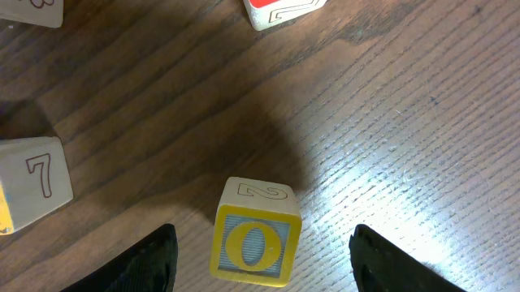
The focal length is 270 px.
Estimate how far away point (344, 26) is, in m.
0.106
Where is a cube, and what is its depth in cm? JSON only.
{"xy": [270, 12], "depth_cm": 8.7}
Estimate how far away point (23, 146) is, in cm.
9.7
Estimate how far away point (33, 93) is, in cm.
11.0
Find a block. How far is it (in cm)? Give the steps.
Pixel: (258, 218)
Edges: (214, 225), (298, 238)
Apparent size = sqrt((298 - 214)**2 + (238 - 225)**2) = 85 px
Actual size ~ 2.9 cm
Distance = focal length * actual size / apparent size = 270 * 2.9 / 85 = 9.2 cm
